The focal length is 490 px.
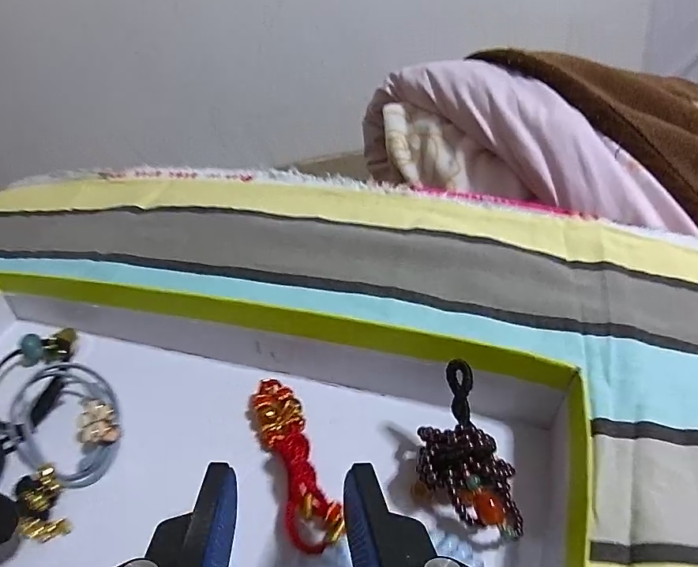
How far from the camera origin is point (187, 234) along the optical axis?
0.270 meters

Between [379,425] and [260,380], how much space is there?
51mm

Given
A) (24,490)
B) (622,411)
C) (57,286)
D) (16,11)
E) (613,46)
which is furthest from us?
(613,46)

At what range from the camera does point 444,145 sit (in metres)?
0.502

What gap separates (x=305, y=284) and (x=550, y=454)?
0.440 ft

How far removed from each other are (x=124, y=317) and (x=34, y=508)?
9.3 centimetres

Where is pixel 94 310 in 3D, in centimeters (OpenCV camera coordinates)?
(-11.6, 1.0, 20.1)

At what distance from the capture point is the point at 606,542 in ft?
0.429

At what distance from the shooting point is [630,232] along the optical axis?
26.2 cm

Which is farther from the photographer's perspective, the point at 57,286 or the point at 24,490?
the point at 57,286

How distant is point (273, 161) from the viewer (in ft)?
4.111

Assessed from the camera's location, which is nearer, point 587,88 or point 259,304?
point 259,304

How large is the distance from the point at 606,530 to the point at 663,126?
43.7 cm

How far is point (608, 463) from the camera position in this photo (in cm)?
15.4

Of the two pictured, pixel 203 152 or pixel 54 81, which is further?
pixel 203 152

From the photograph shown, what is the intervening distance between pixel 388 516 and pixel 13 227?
13.80 inches

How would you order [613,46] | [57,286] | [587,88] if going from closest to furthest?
[57,286]
[587,88]
[613,46]

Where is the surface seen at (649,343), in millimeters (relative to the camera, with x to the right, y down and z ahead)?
(141, 22, 194)

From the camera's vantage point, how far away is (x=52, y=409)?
0.174m

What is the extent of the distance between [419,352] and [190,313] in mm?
90

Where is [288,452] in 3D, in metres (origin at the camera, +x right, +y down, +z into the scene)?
(-0.019, 0.055, 0.153)

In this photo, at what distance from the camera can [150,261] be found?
25.3 cm

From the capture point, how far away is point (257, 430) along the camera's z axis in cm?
16.9
